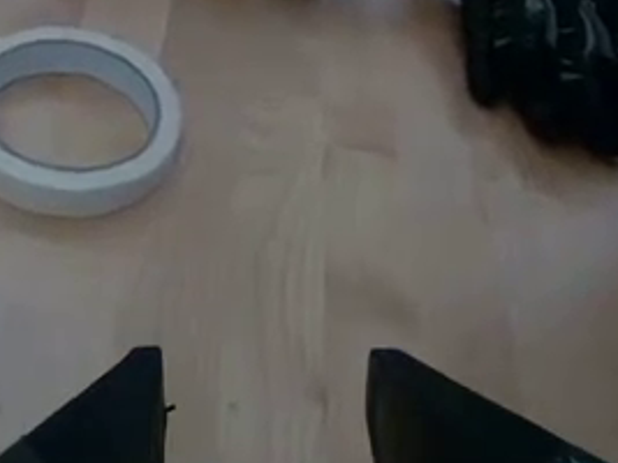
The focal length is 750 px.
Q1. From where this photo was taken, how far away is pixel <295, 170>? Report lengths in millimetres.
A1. About 367 mm

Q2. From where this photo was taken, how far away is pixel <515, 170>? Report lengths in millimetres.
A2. About 420 mm

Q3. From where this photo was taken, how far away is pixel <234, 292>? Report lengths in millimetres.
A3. About 313 mm

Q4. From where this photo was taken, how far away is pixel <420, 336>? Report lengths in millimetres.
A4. About 333 mm

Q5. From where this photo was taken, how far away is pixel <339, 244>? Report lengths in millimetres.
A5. About 348 mm

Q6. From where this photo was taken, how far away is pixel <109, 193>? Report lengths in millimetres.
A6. About 308 mm

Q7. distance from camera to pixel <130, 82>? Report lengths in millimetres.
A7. About 355 mm

